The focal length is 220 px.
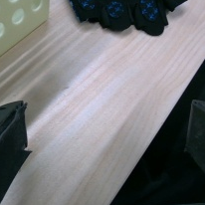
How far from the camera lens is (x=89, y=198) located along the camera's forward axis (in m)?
0.10

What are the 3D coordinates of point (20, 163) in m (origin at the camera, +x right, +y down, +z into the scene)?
(-0.040, 0.030, 0.103)

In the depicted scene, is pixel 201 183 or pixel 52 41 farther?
pixel 201 183

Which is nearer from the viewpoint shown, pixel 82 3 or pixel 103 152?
pixel 103 152

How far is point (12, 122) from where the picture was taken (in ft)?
0.26

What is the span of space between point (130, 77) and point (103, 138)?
0.04 meters

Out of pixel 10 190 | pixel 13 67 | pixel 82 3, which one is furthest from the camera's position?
pixel 82 3

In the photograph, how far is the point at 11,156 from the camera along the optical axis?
0.08m

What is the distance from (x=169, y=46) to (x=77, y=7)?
73mm

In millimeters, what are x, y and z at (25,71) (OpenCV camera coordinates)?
(-47, -18, 128)

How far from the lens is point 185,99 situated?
0.878 feet

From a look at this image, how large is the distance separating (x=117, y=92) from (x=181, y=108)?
0.506 feet

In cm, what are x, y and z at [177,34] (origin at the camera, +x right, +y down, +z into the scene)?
(5.8, -5.3, 16.8)

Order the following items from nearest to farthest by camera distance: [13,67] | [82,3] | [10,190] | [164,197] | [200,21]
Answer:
1. [10,190]
2. [13,67]
3. [82,3]
4. [200,21]
5. [164,197]

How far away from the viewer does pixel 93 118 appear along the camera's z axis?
0.405 ft

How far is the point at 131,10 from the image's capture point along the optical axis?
0.526 ft

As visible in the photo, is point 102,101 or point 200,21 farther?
point 200,21

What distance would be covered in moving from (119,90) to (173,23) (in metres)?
0.08

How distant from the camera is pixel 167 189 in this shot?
210 millimetres

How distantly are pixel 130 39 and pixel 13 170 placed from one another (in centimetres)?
11.8

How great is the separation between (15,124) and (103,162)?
53 millimetres

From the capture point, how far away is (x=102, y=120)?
0.12m

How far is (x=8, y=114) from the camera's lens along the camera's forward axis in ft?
0.26
